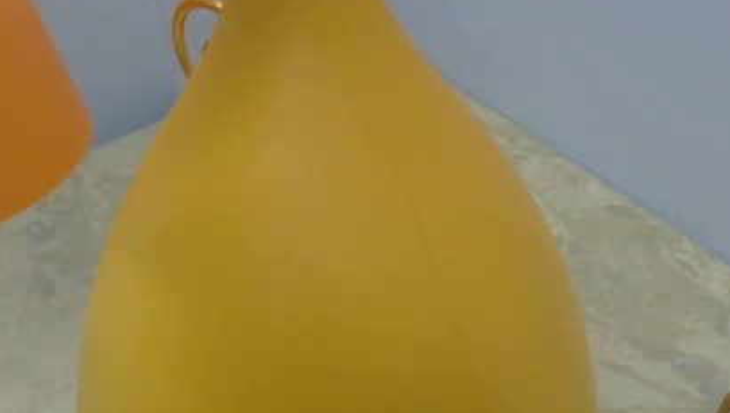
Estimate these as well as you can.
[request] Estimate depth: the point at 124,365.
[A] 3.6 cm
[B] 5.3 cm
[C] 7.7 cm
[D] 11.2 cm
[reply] [C]
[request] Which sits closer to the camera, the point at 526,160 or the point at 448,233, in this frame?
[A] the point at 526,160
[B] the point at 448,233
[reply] [B]
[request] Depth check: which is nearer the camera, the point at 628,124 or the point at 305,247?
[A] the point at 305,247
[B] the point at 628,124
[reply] [A]
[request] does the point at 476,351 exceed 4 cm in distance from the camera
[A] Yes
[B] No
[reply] [A]
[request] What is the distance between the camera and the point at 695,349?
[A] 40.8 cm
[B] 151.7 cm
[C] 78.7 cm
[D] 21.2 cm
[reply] [A]
